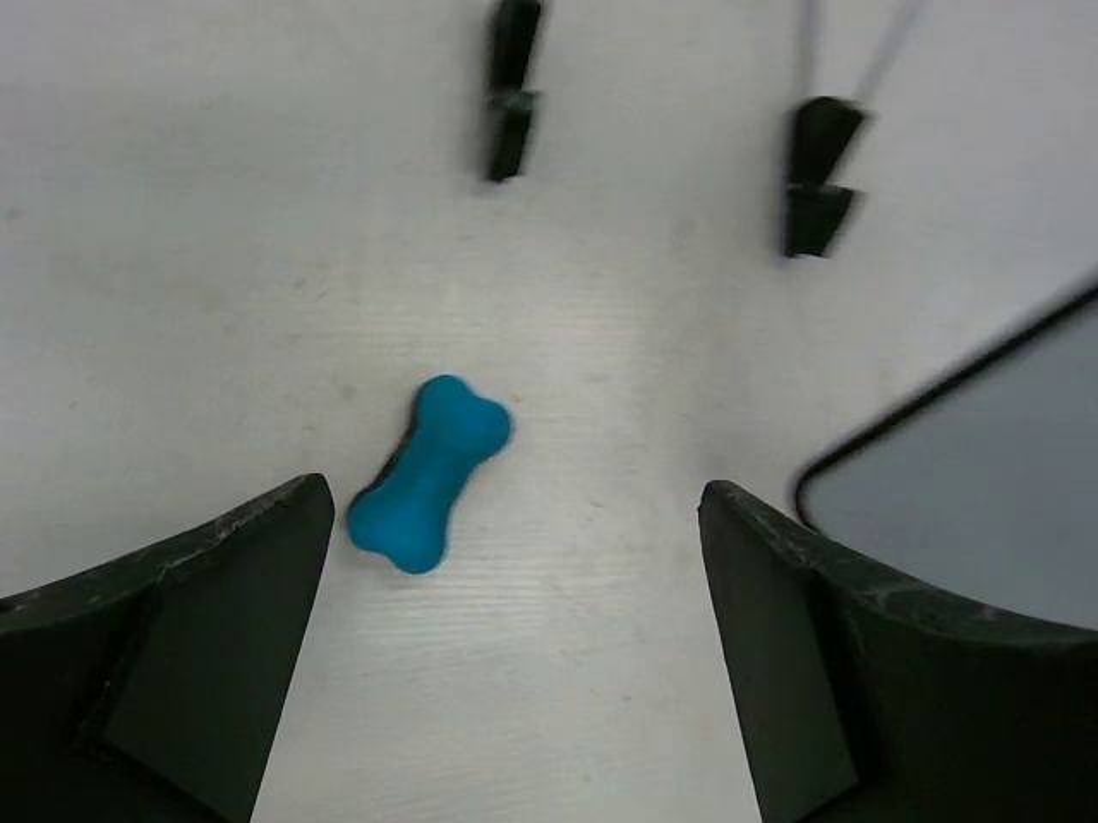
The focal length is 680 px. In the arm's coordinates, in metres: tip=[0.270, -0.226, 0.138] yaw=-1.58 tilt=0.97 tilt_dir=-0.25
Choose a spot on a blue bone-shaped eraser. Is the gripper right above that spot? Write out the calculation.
Blue bone-shaped eraser: at (398, 518)
Where the gripper would land: (430, 475)
Offset right in the picture ≈ -0.012 m
Offset up in the picture ≈ -0.015 m
Picture right, in the arm's axes = (cos(yaw), sin(yaw)) = (cos(-1.58), sin(-1.58)) = (-0.009, -1.000)
Picture up, in the arm's axes = (-sin(yaw), cos(yaw)) = (1.000, -0.009)
Move = offset right * picture right + offset up * picture up = -0.012 * (-0.009, -1.000) + (-0.015) * (1.000, -0.009) = (-0.015, 0.012) m
New position = tip + move = (0.270, -0.226) + (-0.015, 0.012) = (0.255, -0.214) m
Distance to move = sqrt((-0.015)^2 + 0.012^2) = 0.019 m
Lined up (within 0.02 m)? 0.019 < 0.02, so yes
